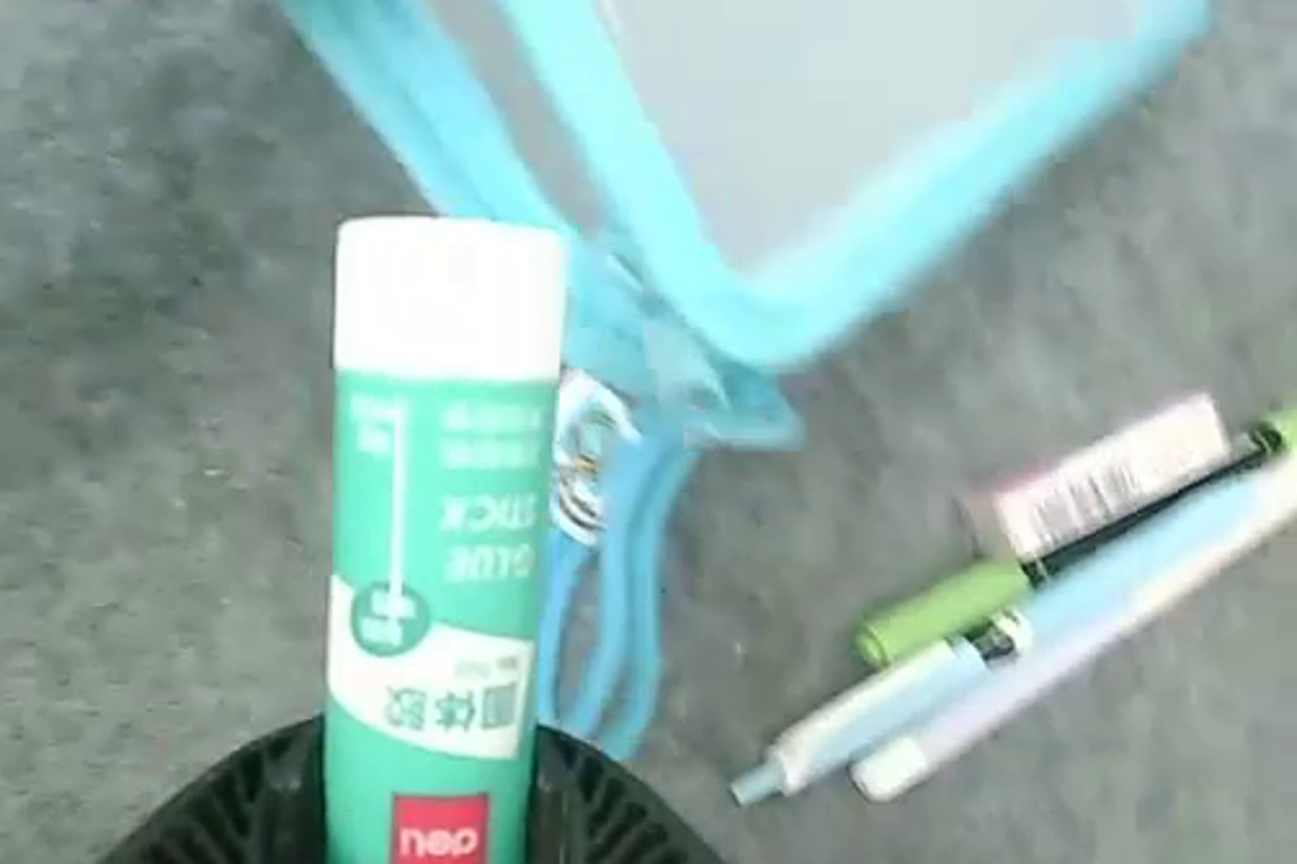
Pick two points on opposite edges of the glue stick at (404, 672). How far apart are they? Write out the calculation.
Real size ≈ 2.1 cm
Edge pixels: (327, 670), (531, 676)
Size in pixels = √((531 − 327)² + (676 − 670)²) = 204 px
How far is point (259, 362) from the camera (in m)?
0.252
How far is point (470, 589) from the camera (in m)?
0.112
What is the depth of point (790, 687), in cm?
27.2
